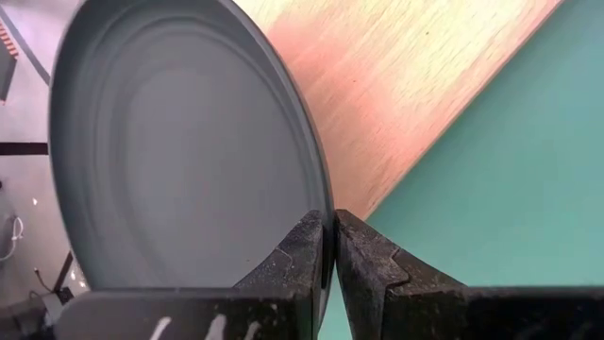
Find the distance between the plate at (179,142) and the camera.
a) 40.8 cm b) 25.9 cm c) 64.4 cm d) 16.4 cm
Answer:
d
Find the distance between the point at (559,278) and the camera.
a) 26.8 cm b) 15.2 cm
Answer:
b
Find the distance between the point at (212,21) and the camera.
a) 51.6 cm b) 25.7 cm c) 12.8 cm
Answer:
c
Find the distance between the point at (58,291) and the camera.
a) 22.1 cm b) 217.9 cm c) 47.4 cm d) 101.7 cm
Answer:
b
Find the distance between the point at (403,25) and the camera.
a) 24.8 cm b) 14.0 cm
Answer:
b
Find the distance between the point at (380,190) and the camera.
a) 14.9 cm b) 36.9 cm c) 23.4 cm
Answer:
a
